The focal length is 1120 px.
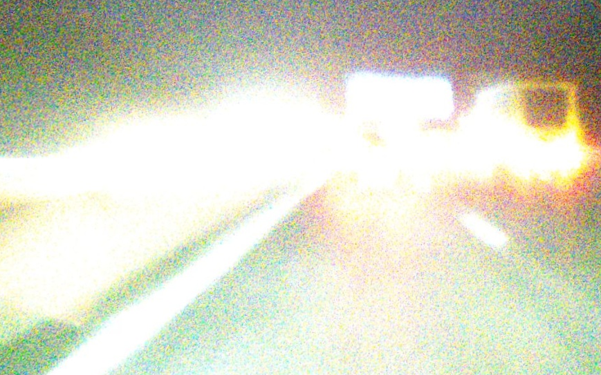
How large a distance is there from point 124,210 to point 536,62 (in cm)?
3607

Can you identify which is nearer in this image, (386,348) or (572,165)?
(386,348)

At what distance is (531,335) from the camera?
341 inches

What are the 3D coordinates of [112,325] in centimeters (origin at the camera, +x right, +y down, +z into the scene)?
(-145, 102, 888)

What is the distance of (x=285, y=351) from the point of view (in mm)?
8200

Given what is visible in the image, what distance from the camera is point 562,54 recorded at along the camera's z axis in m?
47.0

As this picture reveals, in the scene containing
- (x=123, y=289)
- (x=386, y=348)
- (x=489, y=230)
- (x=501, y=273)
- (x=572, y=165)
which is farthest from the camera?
(x=572, y=165)

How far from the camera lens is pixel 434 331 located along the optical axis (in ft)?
29.1

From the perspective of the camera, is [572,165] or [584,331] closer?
[584,331]

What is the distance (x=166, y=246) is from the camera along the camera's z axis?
15221mm

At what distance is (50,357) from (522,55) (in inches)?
1618

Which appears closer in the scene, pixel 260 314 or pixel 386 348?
pixel 386 348

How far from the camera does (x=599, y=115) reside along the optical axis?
46.5 meters

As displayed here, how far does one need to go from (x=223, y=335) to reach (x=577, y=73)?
40706 millimetres

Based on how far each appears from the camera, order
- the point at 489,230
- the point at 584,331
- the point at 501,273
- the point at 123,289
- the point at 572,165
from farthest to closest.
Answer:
the point at 572,165 → the point at 489,230 → the point at 501,273 → the point at 123,289 → the point at 584,331

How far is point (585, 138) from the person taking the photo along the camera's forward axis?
4688cm

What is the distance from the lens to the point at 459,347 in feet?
26.7

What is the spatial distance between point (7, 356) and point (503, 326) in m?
3.83

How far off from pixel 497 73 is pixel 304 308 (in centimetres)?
3825

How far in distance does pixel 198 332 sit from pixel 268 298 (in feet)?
5.78

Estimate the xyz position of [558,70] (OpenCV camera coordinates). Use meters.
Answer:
(11.03, -4.77, 46.86)

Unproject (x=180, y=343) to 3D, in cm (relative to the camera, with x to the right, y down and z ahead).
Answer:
(-90, 112, 857)

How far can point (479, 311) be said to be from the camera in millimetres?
9853
